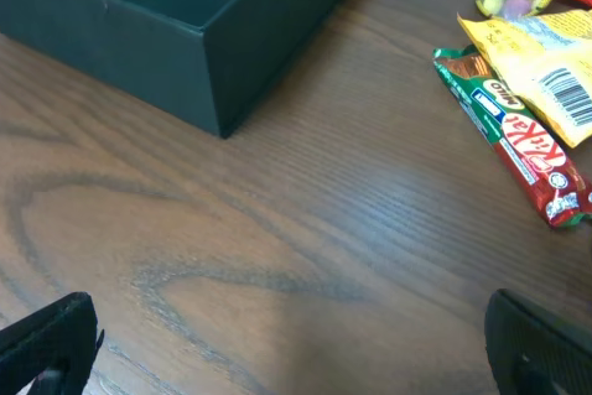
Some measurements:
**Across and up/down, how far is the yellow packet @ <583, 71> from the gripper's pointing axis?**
16.9 cm to the right and 3.1 cm up

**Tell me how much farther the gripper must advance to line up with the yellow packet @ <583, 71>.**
15.9 cm

